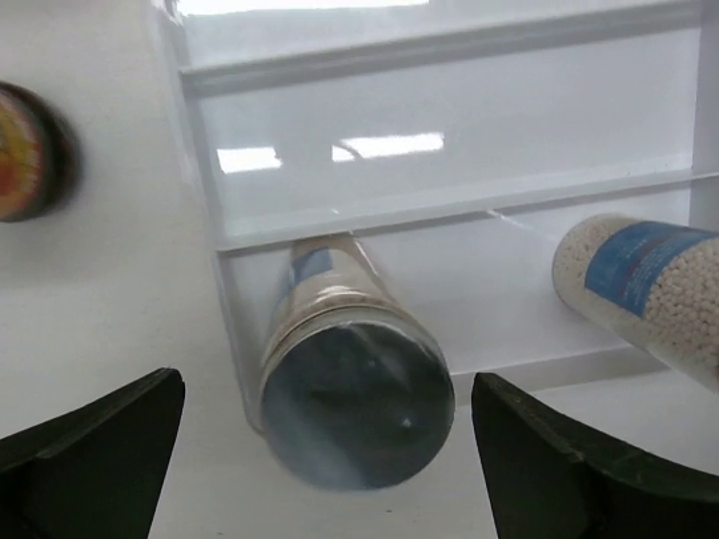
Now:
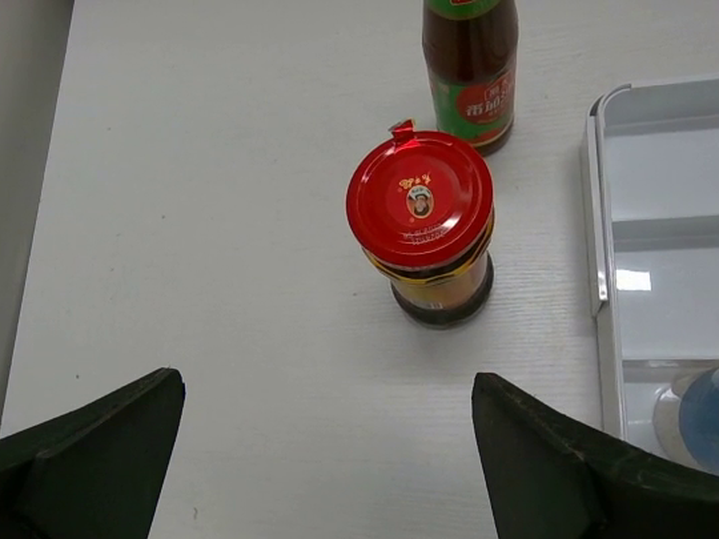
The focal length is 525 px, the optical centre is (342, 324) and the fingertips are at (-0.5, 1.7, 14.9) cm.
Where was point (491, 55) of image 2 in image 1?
out of view
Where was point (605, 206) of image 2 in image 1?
[165, 56]
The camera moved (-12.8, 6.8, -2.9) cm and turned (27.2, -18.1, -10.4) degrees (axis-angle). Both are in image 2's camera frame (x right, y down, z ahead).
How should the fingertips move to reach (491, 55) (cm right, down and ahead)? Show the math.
In image 1: out of view, so can't triangulate
Estimated depth: about 28.0 cm
Right of the camera: about 8.1 cm
Down from the camera: about -14.5 cm
Offset = (right, down, depth) - fingertips = (8.1, -14.5, 28.0) - (-0.5, 1.7, 14.9) = (8.6, -16.2, 13.1) cm
Would closing now pinch that exact spot? no
